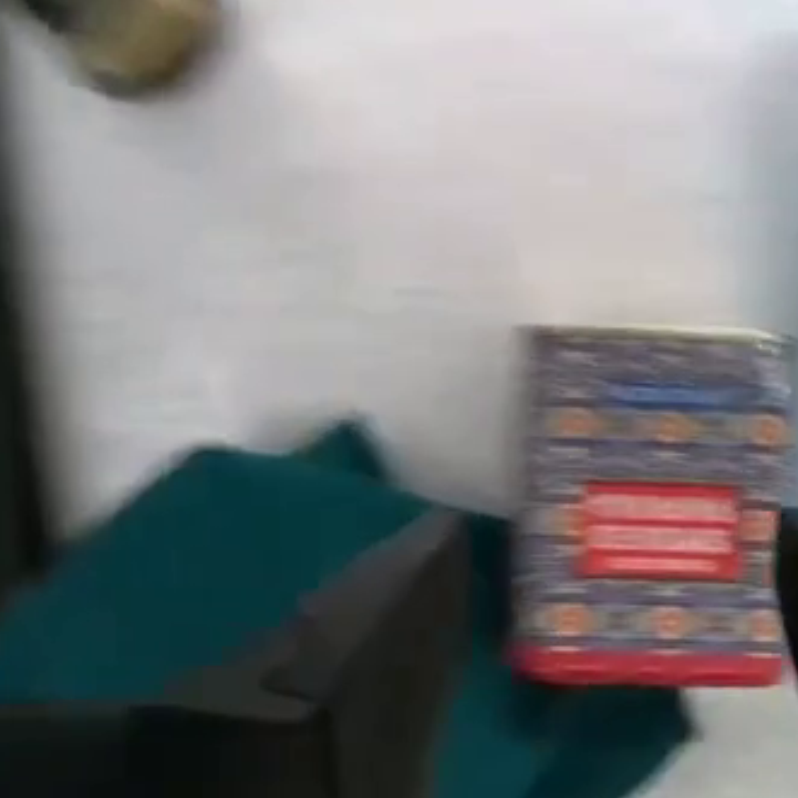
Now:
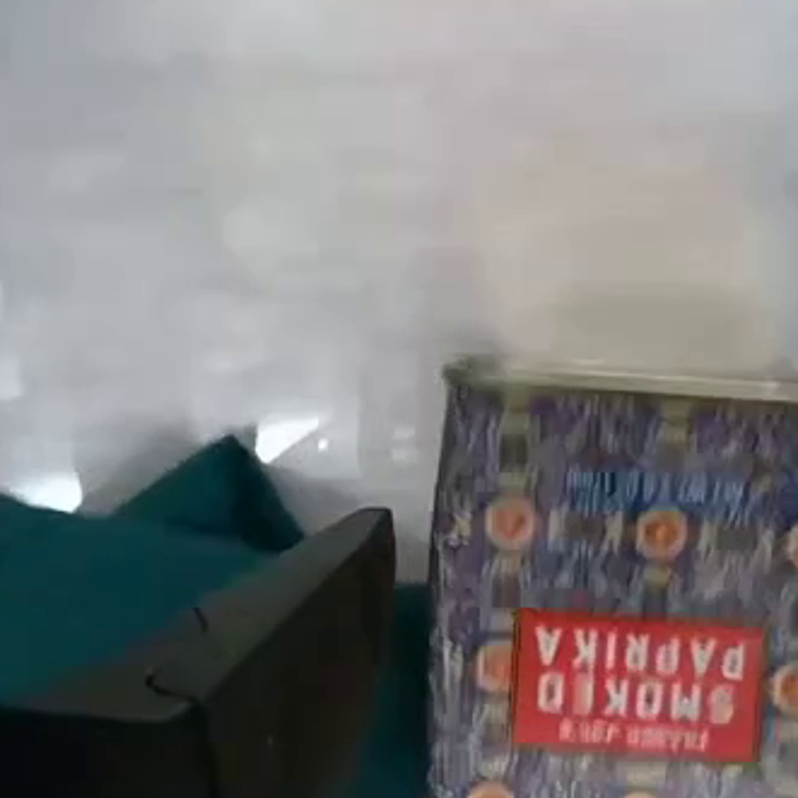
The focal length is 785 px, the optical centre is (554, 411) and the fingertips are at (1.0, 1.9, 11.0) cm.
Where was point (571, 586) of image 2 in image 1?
[616, 463]
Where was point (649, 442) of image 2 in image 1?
[658, 367]
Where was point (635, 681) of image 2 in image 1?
[660, 526]
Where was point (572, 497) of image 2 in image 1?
[613, 404]
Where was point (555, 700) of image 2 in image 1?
[611, 541]
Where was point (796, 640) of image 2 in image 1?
[759, 493]
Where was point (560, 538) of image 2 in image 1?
[607, 431]
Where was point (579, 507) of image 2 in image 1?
[618, 410]
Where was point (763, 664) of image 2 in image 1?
[740, 511]
